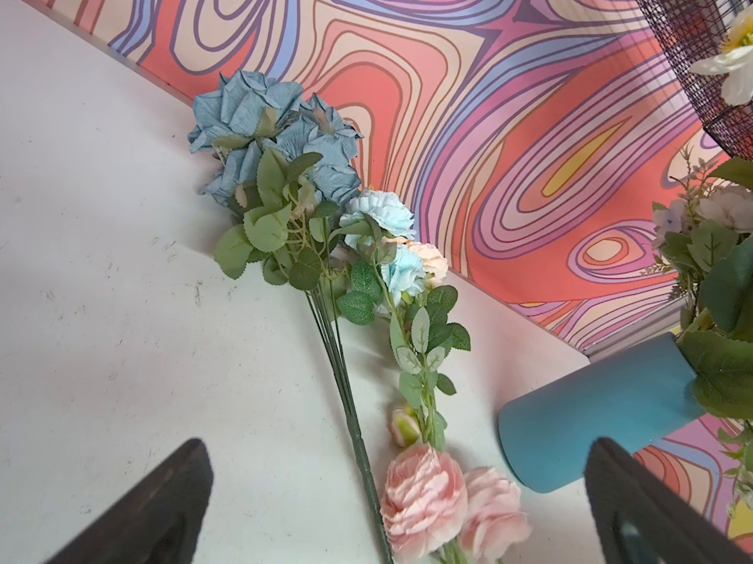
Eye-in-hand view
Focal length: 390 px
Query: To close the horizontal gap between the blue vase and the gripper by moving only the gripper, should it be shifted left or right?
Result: right
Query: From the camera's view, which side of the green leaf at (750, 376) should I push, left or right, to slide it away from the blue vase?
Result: left
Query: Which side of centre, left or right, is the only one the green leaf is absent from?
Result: left
